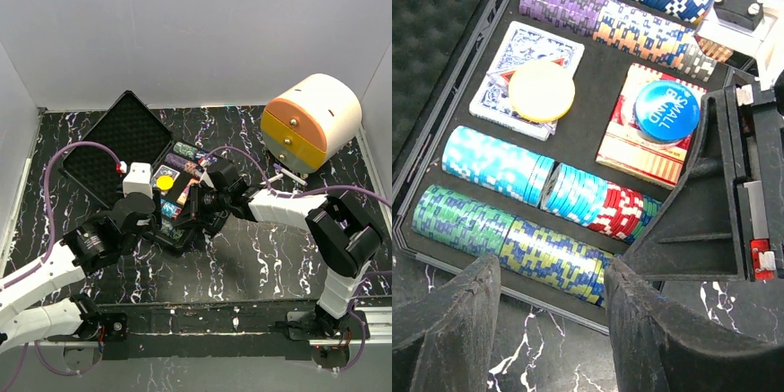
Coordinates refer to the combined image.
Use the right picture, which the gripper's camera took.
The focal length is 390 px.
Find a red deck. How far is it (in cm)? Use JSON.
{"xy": [636, 153], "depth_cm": 30.0}
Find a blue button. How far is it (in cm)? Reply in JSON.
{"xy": [665, 110], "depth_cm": 29.2}
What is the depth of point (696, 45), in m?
0.314
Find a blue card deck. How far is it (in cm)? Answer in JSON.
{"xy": [510, 49], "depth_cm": 31.5}
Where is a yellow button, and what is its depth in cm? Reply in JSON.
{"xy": [542, 90], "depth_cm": 29.1}
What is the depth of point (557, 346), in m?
0.324
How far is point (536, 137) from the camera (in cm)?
30.4
